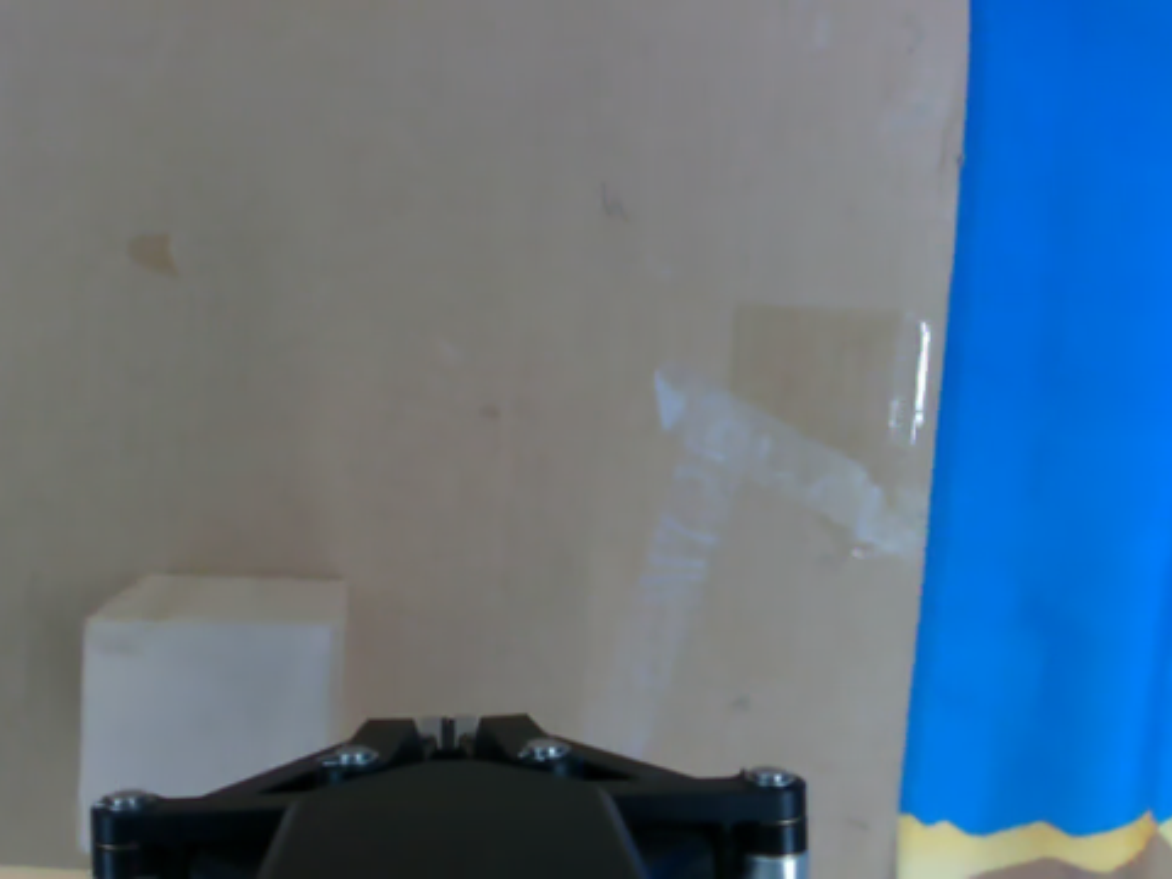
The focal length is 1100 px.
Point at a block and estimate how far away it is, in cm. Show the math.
Position in the image: (211, 648)
Edges: (84, 712), (340, 720)
Size in the image = sqrt((340 - 84)**2 + (720 - 712)**2) = 256 px
Real size ~ 6.3 cm
Distance from the camera = focal length * real size / size in the image = 1100 * 6.3 / 256 = 27.1 cm
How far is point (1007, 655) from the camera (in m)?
0.347
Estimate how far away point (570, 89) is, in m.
0.329
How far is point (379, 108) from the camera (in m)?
0.327
